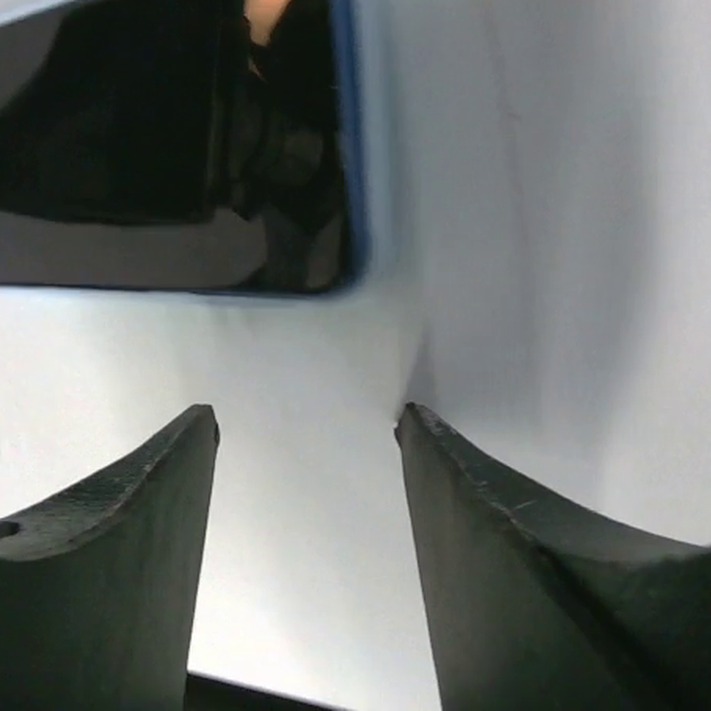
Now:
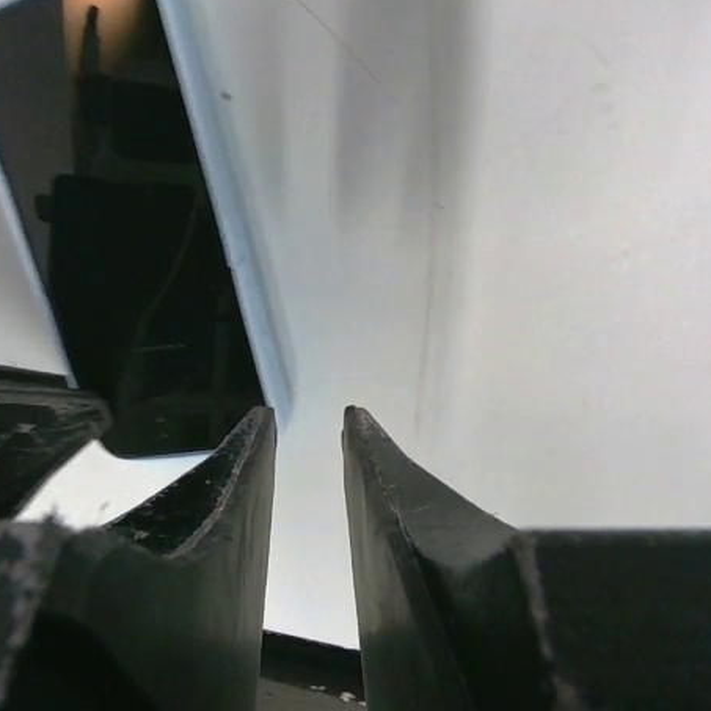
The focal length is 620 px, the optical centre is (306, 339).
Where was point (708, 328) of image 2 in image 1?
out of view
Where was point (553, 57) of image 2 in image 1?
out of view
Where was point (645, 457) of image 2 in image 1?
out of view
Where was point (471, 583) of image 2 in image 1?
on the gripper
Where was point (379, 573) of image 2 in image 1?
on the gripper
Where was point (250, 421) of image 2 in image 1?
on the gripper
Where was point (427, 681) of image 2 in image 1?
on the gripper
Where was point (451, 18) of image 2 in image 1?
out of view
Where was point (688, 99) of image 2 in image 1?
out of view
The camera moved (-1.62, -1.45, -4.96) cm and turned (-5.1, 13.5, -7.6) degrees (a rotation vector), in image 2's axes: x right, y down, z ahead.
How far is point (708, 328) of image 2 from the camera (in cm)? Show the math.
Same point in image 1: out of view, so can't triangulate
Estimated depth ≈ 16.3 cm
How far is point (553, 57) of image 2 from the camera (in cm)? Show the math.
Same point in image 1: out of view, so can't triangulate
Estimated depth ≈ 15.4 cm
